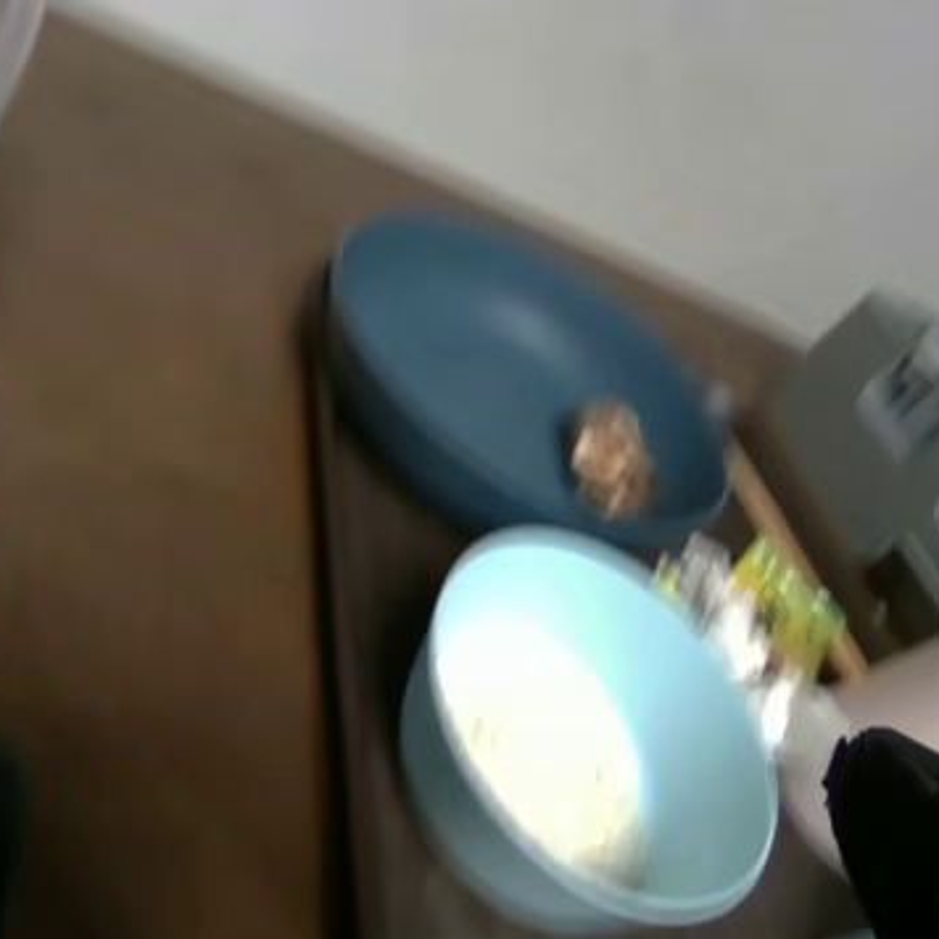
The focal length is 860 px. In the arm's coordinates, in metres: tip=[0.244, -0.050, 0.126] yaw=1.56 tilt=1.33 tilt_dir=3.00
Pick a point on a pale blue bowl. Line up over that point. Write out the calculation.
Pale blue bowl: at (542, 576)
Where the gripper would land: below the image
Offset right in the image ≈ 0.092 m
Offset up in the image ≈ 0.142 m
Image right, in the arm's axes = (cos(yaw), sin(yaw)) = (cos(1.56), sin(1.56)) = (0.011, 1.000)
Image up, in the arm's axes = (-sin(yaw), cos(yaw)) = (-1.000, 0.011)
Move = offset right × image right + offset up × image up = 0.092 × (0.011, 1.000) + 0.142 × (-1.000, 0.011) = (-0.141, 0.094) m
New position = tip + move = (0.244, -0.050) + (-0.141, 0.094) = (0.103, 0.044) m
Length of the move = √((-0.141)² + 0.094²) = 0.169 m
Lined up to begin with (within 0.02 m)? 0.169 ≥ 0.02, so no
